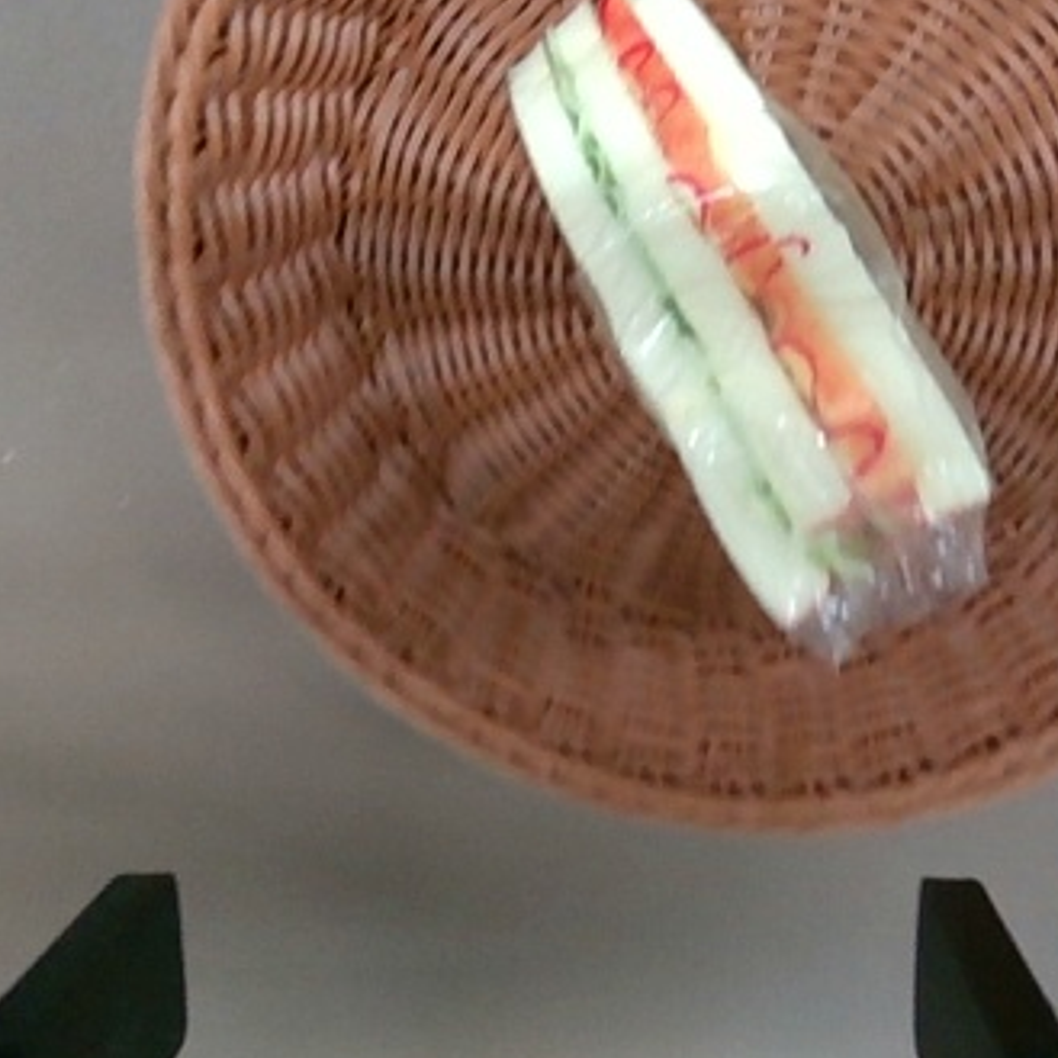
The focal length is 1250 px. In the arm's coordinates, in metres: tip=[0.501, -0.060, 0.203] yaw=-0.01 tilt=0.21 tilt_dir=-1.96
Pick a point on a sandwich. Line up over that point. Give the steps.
Sandwich: at (744, 303)
Going straight down, the gripper lands at: (655, 444)
Offset right in the picture ≈ 0.023 m
Offset up in the picture ≈ 0.057 m
Picture right, in the arm's axes = (cos(yaw), sin(yaw)) = (cos(-0.01), sin(-0.01)) = (1.000, -0.010)
Picture up, in the arm's axes = (-sin(yaw), cos(yaw)) = (0.010, 1.000)
Move = offset right * picture right + offset up * picture up = 0.023 * (1.000, -0.010) + 0.057 * (0.010, 1.000) = (0.024, 0.057) m
Goal = tip + move = (0.501, -0.060) + (0.024, 0.057) = (0.525, -0.003) m
Distance to move = sqrt(0.024^2 + 0.057^2) = 0.062 m
Lined up already (within 0.02 m)? 0.062 >= 0.02, so no
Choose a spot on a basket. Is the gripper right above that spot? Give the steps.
Basket: at (323, 65)
Going straight down, the gripper lands at: (655, 444)
Offset right in the picture ≈ -0.078 m
Offset up in the picture ≈ 0.100 m
Picture right, in the arm's axes = (cos(yaw), sin(yaw)) = (cos(-0.01), sin(-0.01)) = (1.000, -0.010)
Picture up, in the arm's axes = (-sin(yaw), cos(yaw)) = (0.010, 1.000)
Move = offset right * picture right + offset up * picture up = -0.078 * (1.000, -0.010) + 0.100 * (0.010, 1.000) = (-0.077, 0.101) m
Goal = tip + move = (0.501, -0.060) + (-0.077, 0.101) = (0.424, 0.041) m
Distance to move = sqrt((-0.077)^2 + 0.101^2) = 0.127 m
Lined up (within 0.02 m)? 0.127 >= 0.02, so no
